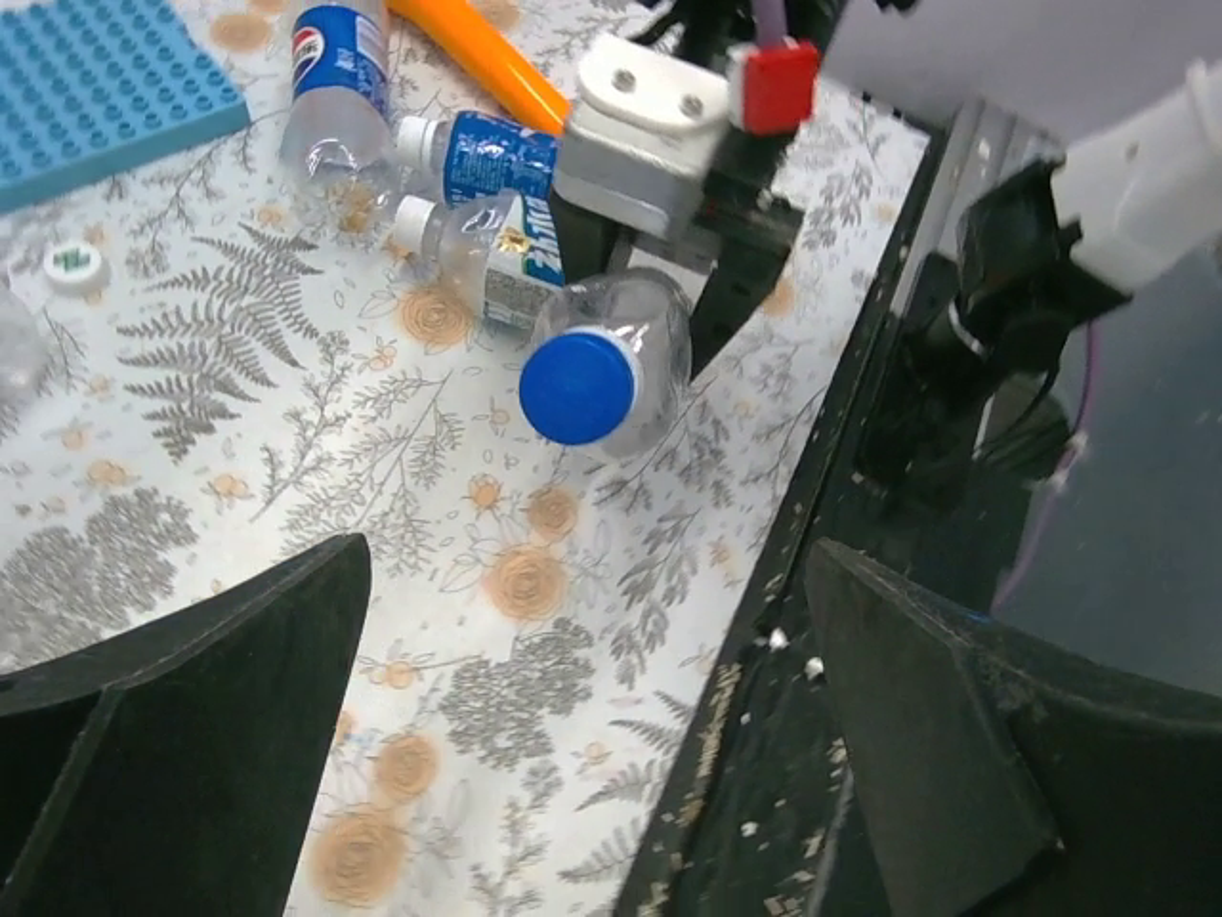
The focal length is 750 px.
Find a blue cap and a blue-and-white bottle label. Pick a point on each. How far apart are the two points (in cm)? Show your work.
Blue cap: pixel (579, 383), depth ≈ 19.8 cm
Blue-and-white bottle label: pixel (337, 42), depth ≈ 44.3 cm
Gap in the image plane ≈ 27.5 cm
Depth gap = 44.3 - 19.8 = 24.5 cm
Distance = √(gap in the image plane² + depth gap²) = √(27.5² + 24.5²) = 36.8 cm
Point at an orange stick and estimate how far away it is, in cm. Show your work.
Position in the image: (489, 65)
Edges: (469, 74), (502, 37)
Span in pixels = √((502 - 469)² + (74 - 37)²) = 50 px
True span ≈ 3.3 cm
Distance from the camera = focal length × true span / span in pixels = 750 × 3.3 / 50 = 49.5 cm
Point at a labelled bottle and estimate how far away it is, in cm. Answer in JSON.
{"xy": [468, 157], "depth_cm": 43.4}
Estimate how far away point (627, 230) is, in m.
0.314
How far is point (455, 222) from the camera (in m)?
0.416
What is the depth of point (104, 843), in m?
0.071
